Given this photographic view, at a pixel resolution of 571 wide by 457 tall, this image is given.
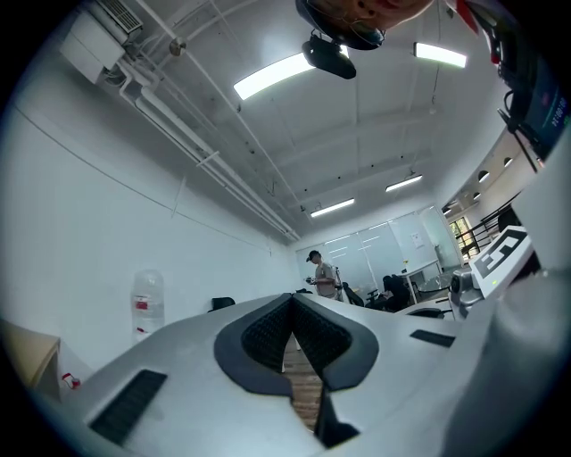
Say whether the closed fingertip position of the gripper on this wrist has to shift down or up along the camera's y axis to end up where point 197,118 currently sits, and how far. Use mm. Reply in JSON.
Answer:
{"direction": "up", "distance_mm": 1425}

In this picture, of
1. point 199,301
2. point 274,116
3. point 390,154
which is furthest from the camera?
point 390,154

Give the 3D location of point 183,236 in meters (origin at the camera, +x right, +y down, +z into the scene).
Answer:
(-1.214, 0.103, 1.329)

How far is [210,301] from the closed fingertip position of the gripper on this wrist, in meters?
1.77

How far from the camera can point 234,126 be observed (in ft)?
6.15

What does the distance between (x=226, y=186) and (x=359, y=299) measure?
315.5 cm

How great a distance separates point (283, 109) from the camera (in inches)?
71.41

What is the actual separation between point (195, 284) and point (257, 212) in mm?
1712

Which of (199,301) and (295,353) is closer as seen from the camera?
(199,301)

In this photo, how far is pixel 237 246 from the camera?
2249mm

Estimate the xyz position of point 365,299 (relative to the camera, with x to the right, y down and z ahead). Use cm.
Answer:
(218.2, 202.9, 326.9)

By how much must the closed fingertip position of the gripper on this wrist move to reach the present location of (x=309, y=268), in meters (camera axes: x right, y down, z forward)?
(0.655, 1.233, 4.083)

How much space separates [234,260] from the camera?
2.04 meters

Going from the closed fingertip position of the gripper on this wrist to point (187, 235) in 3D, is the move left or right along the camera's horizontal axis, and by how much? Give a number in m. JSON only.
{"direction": "left", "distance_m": 1.209}

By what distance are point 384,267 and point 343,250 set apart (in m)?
1.35

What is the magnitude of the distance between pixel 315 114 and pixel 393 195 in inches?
146.74

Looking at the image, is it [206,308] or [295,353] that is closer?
[206,308]

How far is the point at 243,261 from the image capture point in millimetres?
2240

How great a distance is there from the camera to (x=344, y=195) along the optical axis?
4.16 m

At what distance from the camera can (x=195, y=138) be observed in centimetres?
115.1

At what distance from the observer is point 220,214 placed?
208.9cm

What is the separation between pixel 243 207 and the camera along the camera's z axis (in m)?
2.83

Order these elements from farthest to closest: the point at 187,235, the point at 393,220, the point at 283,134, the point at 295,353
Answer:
1. the point at 393,220
2. the point at 283,134
3. the point at 295,353
4. the point at 187,235

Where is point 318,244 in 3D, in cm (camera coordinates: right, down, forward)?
(97.5, 52.7, 435.8)

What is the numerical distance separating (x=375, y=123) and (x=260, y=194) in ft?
10.32

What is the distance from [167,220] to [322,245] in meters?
4.00
